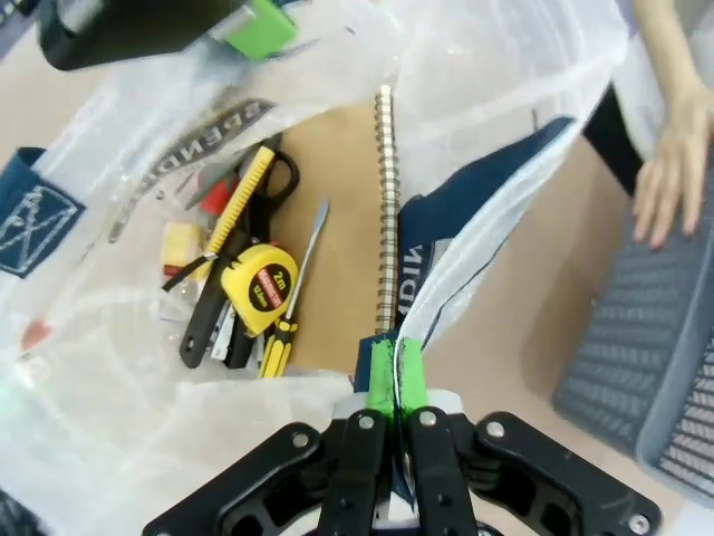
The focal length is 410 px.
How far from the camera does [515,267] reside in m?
0.398

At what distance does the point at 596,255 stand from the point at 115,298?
51.6cm

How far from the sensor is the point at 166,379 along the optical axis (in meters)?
0.347

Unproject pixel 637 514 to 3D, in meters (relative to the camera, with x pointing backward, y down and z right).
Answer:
(-0.065, 0.054, 0.062)

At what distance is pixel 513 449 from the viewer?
9.0 cm

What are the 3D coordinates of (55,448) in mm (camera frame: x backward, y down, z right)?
(-321, 188, -336)

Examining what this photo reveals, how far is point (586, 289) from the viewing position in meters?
0.408

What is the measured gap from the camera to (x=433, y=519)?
0.231 feet

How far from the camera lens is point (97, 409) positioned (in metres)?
0.333

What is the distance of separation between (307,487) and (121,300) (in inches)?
13.06

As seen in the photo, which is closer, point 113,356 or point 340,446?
point 340,446

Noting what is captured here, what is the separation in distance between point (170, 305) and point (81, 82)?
0.288m

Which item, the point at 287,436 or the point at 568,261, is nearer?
the point at 287,436

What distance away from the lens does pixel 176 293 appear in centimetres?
35.3

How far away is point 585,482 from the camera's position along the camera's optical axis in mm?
76

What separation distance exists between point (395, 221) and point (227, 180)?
179 millimetres

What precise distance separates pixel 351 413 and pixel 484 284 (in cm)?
30.4

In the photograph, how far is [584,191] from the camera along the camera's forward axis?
0.417 meters

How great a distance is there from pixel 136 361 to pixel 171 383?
42 millimetres

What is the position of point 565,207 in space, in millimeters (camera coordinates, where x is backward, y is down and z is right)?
(-413, -78, 227)

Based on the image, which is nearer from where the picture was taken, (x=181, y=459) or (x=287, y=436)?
(x=287, y=436)
